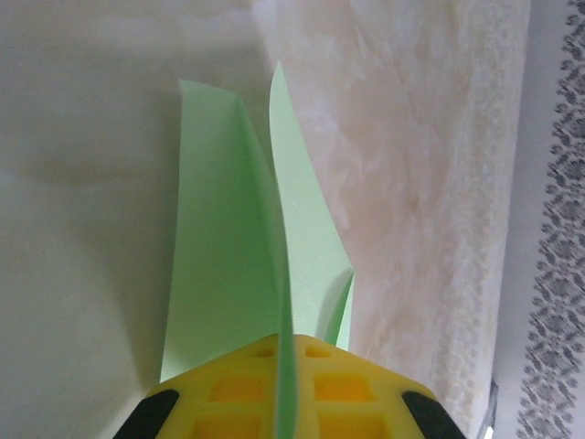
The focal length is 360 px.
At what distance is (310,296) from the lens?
13.9 centimetres

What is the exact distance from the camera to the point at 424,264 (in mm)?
245

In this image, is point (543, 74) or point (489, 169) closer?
point (489, 169)

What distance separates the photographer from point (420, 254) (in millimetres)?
238

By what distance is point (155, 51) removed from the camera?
0.082 m

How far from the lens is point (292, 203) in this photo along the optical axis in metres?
0.126

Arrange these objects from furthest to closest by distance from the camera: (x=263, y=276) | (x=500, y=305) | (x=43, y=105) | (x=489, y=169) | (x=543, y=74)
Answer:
(x=500, y=305)
(x=543, y=74)
(x=489, y=169)
(x=263, y=276)
(x=43, y=105)

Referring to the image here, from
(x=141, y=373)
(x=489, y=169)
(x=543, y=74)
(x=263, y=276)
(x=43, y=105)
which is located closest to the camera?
(x=43, y=105)

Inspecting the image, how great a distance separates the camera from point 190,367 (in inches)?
3.84

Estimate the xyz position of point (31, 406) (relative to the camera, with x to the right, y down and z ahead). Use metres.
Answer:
(-0.050, 0.036, 0.070)

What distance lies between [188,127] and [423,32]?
0.565 feet

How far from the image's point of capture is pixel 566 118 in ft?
1.699

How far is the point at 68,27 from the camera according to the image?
6.8 centimetres

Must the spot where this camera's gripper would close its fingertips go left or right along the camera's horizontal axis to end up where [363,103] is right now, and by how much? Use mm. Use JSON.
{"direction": "right", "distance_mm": 33}

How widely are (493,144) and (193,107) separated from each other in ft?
1.252

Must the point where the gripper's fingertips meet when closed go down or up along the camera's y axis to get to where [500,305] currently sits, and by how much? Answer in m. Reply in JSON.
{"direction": "down", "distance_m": 0.105}

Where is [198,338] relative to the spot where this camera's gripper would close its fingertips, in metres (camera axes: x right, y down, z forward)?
(-0.025, -0.002, 0.005)

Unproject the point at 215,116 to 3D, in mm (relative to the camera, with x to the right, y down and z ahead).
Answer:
(-19, -28, 96)

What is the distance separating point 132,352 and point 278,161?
0.070m

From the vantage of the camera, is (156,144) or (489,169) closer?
(156,144)

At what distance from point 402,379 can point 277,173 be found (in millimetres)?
72

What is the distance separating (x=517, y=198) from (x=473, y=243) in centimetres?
28.3

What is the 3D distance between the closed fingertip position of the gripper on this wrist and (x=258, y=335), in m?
0.022

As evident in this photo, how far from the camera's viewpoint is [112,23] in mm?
74

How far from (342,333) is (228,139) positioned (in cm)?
10.3

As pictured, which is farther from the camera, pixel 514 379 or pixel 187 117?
pixel 514 379

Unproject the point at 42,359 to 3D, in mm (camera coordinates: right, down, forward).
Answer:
(-48, 27, 70)
